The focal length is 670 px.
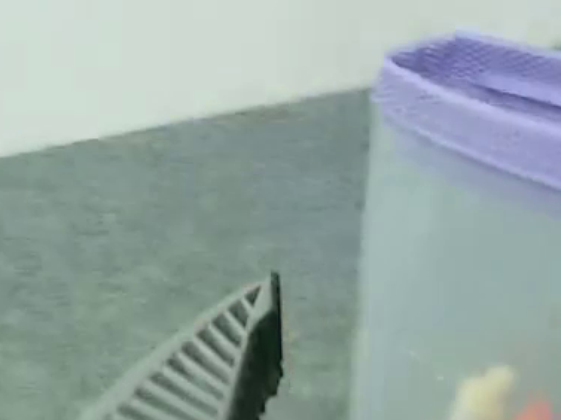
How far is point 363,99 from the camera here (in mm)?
558

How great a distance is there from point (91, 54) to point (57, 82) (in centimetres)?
3.2

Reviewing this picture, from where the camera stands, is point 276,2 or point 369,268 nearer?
point 369,268

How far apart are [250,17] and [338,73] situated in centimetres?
9.5

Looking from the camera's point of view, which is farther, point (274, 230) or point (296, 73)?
point (296, 73)

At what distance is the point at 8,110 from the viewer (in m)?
0.49

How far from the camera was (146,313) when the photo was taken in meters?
0.38

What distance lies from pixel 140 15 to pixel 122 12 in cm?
1.2

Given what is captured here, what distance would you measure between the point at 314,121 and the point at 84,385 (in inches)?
10.78

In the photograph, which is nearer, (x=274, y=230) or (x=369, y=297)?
(x=369, y=297)

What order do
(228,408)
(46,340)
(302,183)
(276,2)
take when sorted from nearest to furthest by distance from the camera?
1. (228,408)
2. (46,340)
3. (302,183)
4. (276,2)

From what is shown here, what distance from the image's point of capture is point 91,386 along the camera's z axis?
0.34 meters

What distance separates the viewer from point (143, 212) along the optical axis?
1.469 ft

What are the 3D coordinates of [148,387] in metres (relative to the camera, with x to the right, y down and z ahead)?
(-0.018, 0.024, 0.095)

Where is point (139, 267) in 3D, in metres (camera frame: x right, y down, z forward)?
(-0.083, 0.034, 0.406)

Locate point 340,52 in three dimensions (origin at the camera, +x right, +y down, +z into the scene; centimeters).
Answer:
(4.9, -13.0, 55.0)

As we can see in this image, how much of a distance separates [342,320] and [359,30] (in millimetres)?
276

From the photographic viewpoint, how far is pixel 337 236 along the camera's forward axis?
1.380 ft

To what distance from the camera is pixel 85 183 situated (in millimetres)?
474

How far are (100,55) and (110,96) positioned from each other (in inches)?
1.26

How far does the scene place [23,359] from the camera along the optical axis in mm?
355

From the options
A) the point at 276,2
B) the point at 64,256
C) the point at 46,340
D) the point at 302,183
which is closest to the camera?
the point at 46,340

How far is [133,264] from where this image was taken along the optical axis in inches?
16.07
